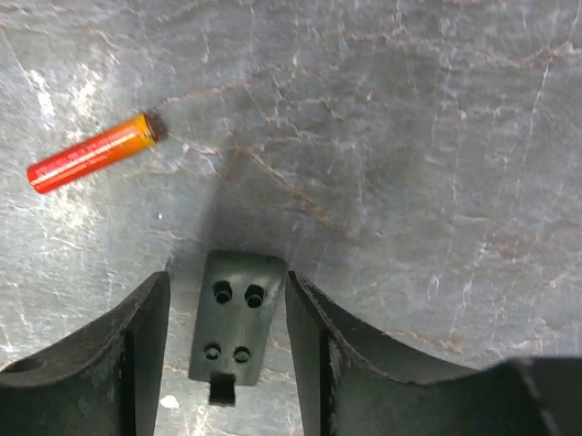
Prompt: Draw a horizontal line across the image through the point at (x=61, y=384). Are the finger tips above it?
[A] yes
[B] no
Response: A

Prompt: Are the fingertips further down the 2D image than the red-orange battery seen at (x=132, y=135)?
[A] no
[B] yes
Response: B

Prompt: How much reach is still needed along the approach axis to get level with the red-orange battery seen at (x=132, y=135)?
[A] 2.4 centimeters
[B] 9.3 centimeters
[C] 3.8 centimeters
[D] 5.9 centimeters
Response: A

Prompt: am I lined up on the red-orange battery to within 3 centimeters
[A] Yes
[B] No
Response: B

